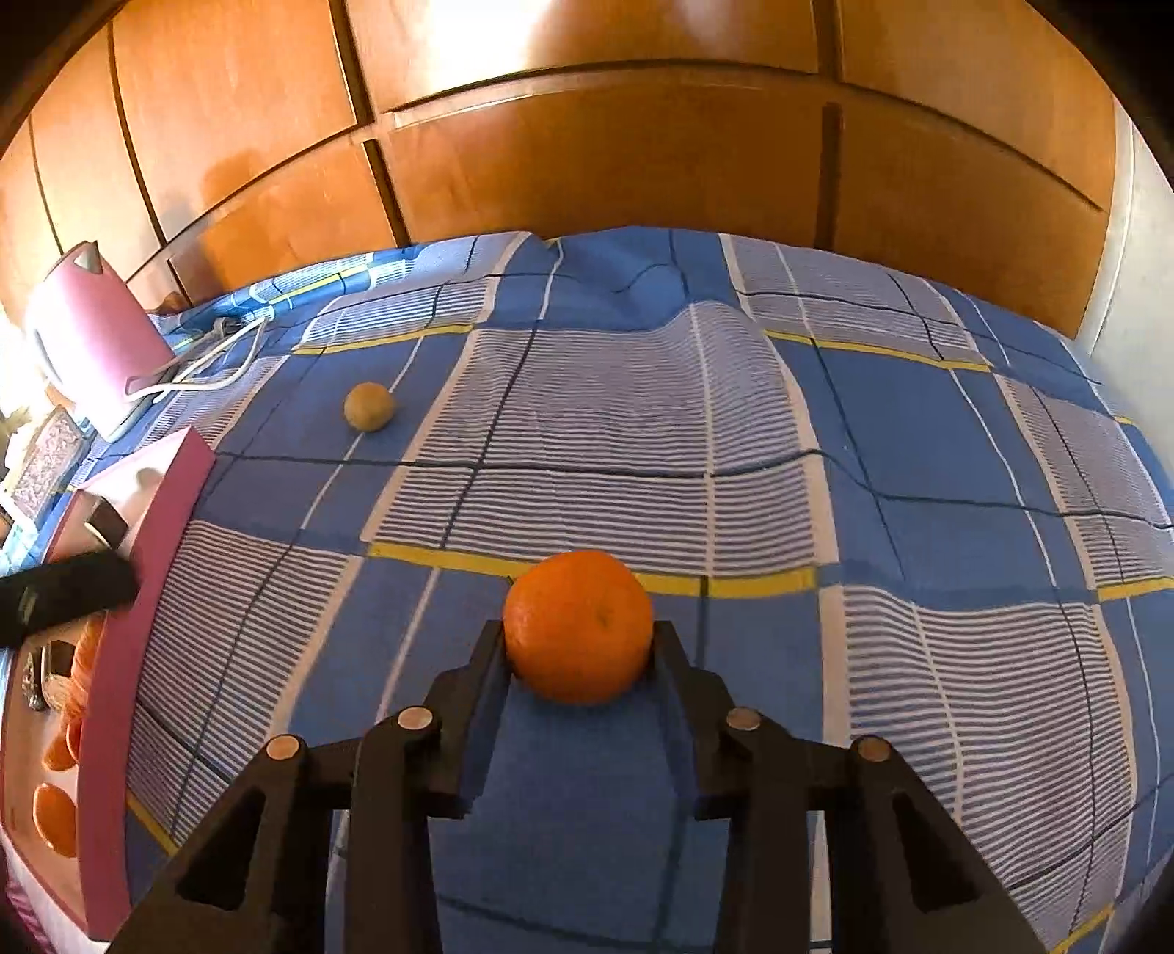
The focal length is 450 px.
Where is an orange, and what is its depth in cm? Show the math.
Location: (577, 617)
Edges: (577, 551), (577, 703)
Size in the image = 703 − 551 = 152 px
Physical size ≈ 3.8 cm
Depth = focal length × physical size ÷ size in the image = 450 × 3.8 ÷ 152 = 11.2 cm
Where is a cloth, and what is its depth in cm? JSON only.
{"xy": [882, 498], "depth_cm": 14.9}
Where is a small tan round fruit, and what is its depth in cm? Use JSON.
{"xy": [368, 409], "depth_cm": 20.5}
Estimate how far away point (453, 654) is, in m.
0.135
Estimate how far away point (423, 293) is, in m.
0.285
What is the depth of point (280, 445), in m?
0.221
